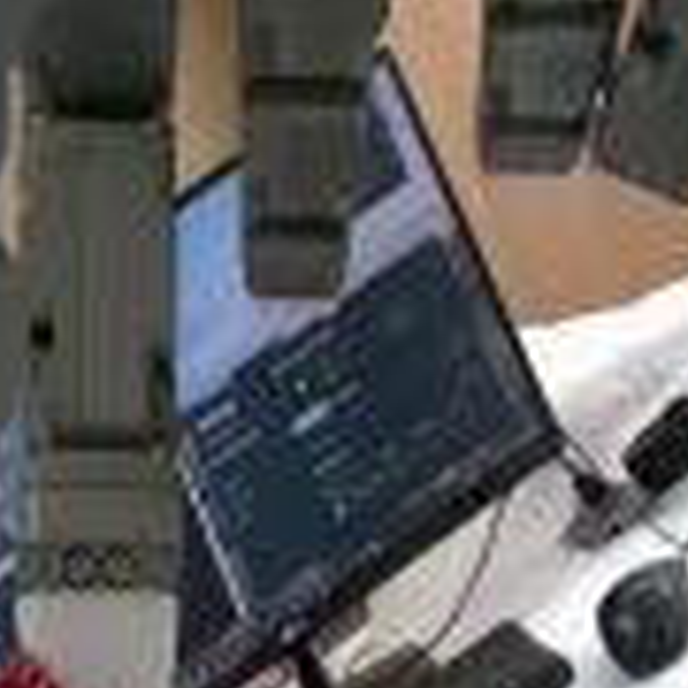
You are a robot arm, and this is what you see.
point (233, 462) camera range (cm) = 93.6
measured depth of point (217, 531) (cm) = 92.5
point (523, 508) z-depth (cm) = 113.3
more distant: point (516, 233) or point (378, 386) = point (516, 233)
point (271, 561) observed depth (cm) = 92.1
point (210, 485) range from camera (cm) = 93.2
